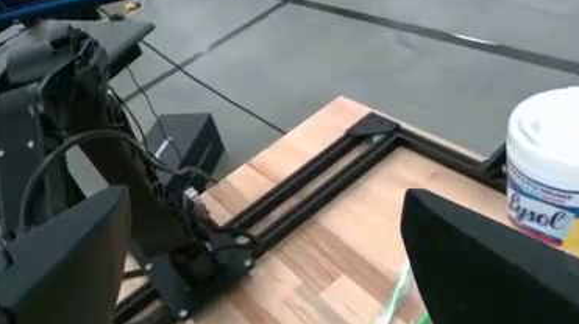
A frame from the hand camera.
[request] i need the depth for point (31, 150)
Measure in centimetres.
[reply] 32.5 centimetres
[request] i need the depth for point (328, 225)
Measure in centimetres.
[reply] 73.6 centimetres
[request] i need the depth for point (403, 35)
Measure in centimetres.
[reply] 276.8 centimetres
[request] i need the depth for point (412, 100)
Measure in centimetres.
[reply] 233.9 centimetres
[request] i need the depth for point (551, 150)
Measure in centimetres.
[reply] 46.2 centimetres
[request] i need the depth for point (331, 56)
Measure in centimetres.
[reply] 278.6 centimetres
